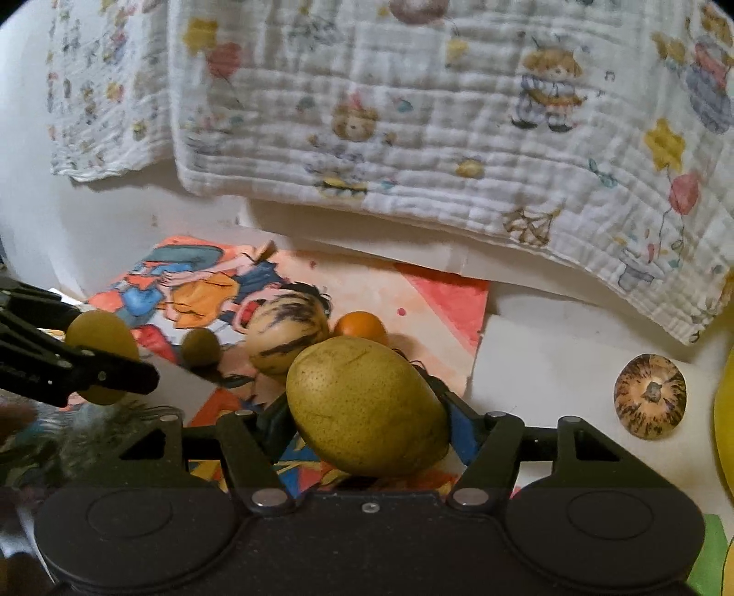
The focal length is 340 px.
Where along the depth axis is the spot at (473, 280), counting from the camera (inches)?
About 10.1 in.
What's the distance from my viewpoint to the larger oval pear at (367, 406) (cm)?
About 10.6 cm.
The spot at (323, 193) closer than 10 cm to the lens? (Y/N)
N.
